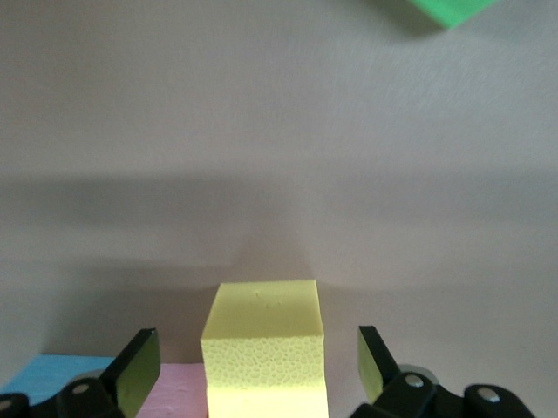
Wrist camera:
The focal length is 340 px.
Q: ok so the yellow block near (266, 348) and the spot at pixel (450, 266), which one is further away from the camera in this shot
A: the spot at pixel (450, 266)
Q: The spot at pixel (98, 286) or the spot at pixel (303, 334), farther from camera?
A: the spot at pixel (98, 286)
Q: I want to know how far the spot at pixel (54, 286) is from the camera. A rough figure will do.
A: 0.22 m
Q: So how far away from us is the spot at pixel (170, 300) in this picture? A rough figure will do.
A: 0.22 m
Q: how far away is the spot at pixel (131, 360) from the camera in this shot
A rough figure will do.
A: 0.12 m
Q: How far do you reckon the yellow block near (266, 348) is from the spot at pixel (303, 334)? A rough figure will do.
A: 0.02 m
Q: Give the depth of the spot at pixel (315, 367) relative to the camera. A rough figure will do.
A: 0.16 m
